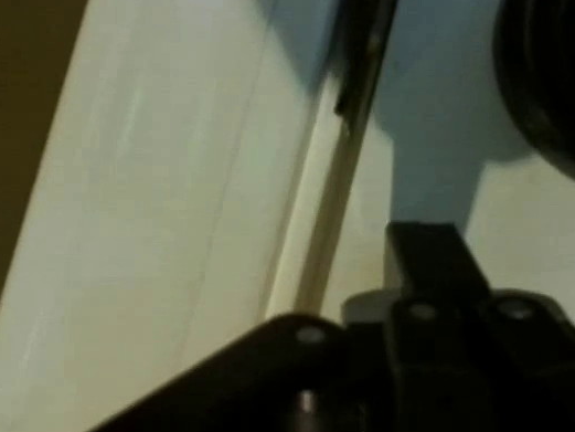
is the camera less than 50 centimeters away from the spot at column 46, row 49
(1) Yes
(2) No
1
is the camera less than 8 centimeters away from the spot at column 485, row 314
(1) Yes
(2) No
2
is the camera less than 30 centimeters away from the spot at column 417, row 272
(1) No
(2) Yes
2
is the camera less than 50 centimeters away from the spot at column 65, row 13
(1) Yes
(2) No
1
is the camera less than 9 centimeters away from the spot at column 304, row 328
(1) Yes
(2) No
2
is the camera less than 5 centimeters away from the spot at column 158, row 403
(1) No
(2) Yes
1
